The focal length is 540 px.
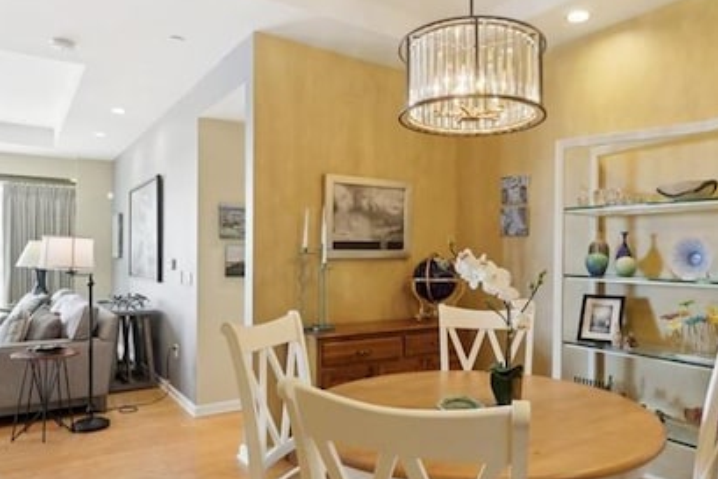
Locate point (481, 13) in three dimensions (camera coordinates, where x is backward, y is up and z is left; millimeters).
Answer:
(-3339, 1409, -775)

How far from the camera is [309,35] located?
344 centimetres

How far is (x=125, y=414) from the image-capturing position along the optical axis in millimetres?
4470

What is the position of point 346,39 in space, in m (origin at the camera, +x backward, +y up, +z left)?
(-3.46, 1.26, 0.06)

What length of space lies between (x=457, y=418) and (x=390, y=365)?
251 cm

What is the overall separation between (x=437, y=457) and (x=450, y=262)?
3018 mm

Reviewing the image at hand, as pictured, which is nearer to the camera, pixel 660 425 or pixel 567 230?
pixel 660 425

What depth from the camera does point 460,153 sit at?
4.14 m

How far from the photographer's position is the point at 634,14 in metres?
2.92

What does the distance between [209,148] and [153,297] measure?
194 cm

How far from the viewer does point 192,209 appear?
4528mm

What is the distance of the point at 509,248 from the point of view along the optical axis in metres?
3.72

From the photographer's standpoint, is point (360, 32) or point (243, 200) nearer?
point (360, 32)

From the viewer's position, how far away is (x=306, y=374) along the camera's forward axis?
7.45ft

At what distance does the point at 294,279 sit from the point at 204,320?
1249 millimetres

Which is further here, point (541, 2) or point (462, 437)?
point (541, 2)

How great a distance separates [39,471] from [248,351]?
2205 millimetres

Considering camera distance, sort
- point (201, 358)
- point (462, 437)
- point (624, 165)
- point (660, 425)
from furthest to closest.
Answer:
point (201, 358), point (624, 165), point (660, 425), point (462, 437)

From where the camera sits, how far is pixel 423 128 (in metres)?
2.14

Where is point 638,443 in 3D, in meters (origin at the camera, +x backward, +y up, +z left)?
(-1.40, -0.56, -0.77)

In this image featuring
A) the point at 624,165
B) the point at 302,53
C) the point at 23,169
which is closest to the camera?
the point at 624,165

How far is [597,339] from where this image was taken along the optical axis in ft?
9.25

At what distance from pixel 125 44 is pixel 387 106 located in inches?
68.2
